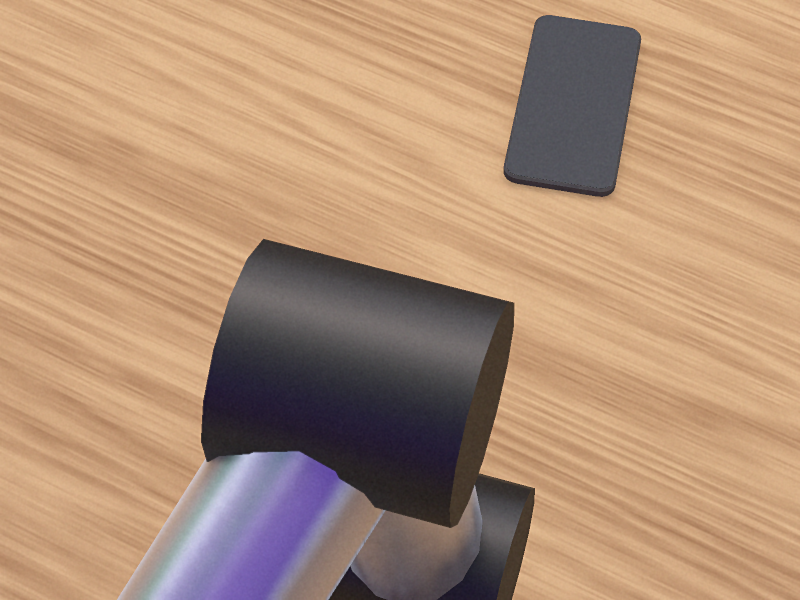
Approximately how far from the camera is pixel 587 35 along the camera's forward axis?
5.592 feet

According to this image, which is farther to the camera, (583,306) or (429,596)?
(583,306)

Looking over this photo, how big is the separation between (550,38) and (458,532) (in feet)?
2.154

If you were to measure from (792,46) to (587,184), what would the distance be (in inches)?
8.34

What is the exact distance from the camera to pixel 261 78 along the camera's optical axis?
5.515 ft

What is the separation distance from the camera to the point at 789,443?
1.498 metres

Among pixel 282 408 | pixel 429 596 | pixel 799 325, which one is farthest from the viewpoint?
pixel 799 325

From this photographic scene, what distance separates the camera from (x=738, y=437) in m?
1.499

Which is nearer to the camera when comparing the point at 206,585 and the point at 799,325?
the point at 206,585

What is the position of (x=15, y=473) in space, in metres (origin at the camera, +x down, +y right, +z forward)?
(0.107, -0.238, 1.468)

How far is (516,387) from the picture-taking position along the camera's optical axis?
1.519 m

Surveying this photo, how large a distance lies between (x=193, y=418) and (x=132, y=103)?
10.84 inches

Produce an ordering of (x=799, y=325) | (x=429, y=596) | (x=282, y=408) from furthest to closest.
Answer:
(x=799, y=325)
(x=429, y=596)
(x=282, y=408)

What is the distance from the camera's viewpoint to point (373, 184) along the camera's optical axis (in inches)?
63.87

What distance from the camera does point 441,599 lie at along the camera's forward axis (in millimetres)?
1210

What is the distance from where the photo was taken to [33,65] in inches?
66.26

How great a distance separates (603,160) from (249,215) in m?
0.246

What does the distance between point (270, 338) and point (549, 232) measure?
27.70 inches

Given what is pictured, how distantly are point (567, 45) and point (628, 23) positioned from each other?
5.7 cm

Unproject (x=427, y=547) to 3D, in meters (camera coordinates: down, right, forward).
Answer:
(0.115, 0.013, 1.101)

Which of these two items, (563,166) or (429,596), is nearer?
(429,596)

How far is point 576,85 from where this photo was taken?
1674 mm

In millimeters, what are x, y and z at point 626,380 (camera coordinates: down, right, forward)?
(52, 146, 1525)
